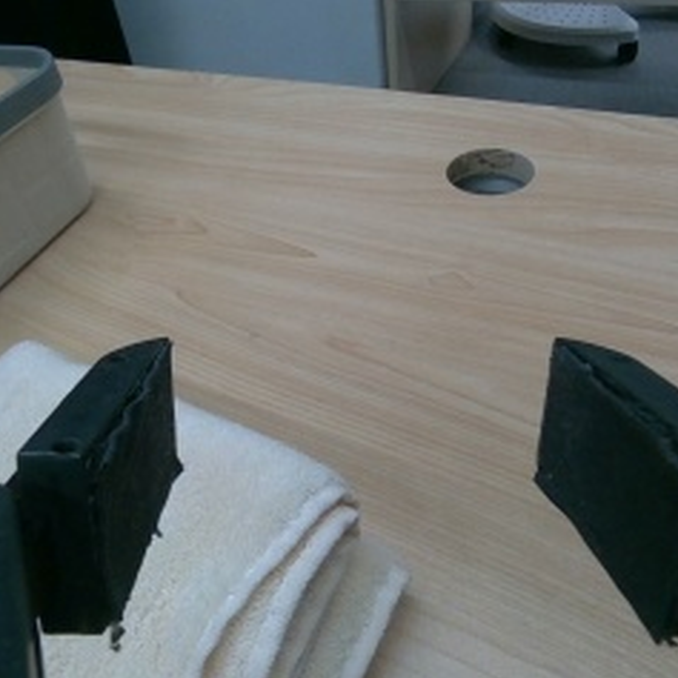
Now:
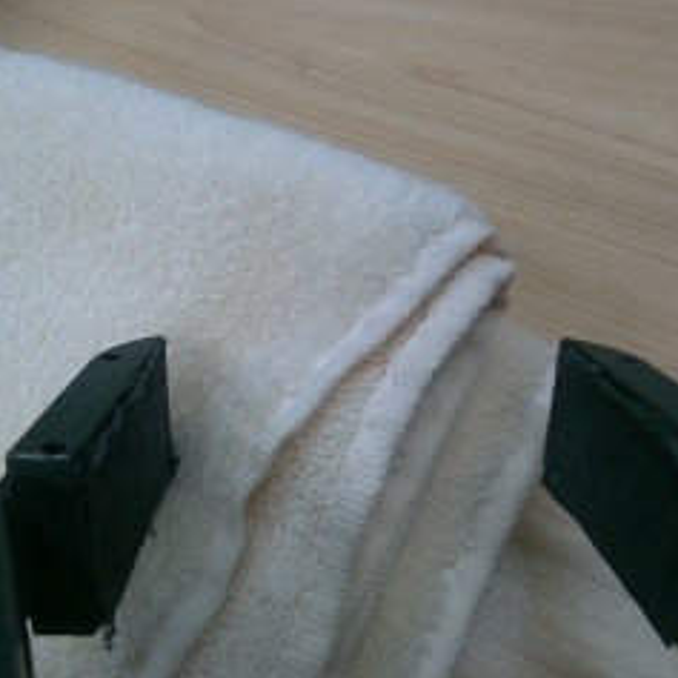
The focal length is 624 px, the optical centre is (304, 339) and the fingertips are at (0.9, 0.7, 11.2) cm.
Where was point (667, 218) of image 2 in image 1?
[487, 455]
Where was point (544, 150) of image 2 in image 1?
[413, 403]
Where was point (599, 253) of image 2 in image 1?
[442, 480]
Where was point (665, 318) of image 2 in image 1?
[481, 527]
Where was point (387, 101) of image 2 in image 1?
[312, 362]
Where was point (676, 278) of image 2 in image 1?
[490, 499]
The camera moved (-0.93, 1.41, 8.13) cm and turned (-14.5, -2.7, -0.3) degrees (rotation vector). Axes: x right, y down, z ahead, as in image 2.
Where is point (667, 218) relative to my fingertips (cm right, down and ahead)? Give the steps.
In image 1: (487, 455)
Lens distortion: small
Without the rotation = (487, 455) rotated by (14.5, 2.7, 0.3) degrees = (516, 297)
Disparity in x = 516 - 667 = -151 px
Pixels from centre = 516 - 304 = 212 px
Depth = (focal length * move right - pixels from centre * move ahead) / disparity = (624 * (-0.93) - 212 * 8.13) / (-151) = (-580.32 - 1723.56) / (-151) = -2303.88 / (-151) = 15.3 cm
Right of the camera = (x - centre x) * depth / focal length = (667 - 304) * 15.3 / 624 = 8.9 cm
Down from the camera = (y - centre y) * depth / focal length = (218 - 339) * 15.3 / 624 = -3.0 cm
From the fingertips = (right, down, depth) - fingertips = (8.9, -3.0, 15.3) - (0.9, 0.7, 11.2) = (8.0, -3.7, 4.1) cm
Between the fingers? no
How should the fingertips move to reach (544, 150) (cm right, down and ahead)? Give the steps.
In image 1: (413, 403)
Lens distortion: small
Without the rotation = (413, 403) rotated by (14.5, 2.7, 0.3) degrees = (445, 245)
Disparity in x = 445 - 544 = -99 px
Pixels from centre = 445 - 304 = 141 px
Depth = (focal length * move right - pixels from centre * move ahead) / disparity = (624 * (-0.93) - 141 * 8.13) / (-99) = (-580.32 - 1146.33) / (-99) = -1726.65 / (-99) = 17.4 cm
Right of the camera = (x - centre x) * depth / focal length = (544 - 304) * 17.4 / 624 = 6.7 cm
Down from the camera = (y - centre y) * depth / focal length = (150 - 339) * 17.4 / 624 = -5.3 cm
From the fingertips = (right, down, depth) - fingertips = (6.7, -5.3, 17.4) - (0.9, 0.7, 11.2) = (5.8, -6.0, 6.2) cm
Between the fingers? no
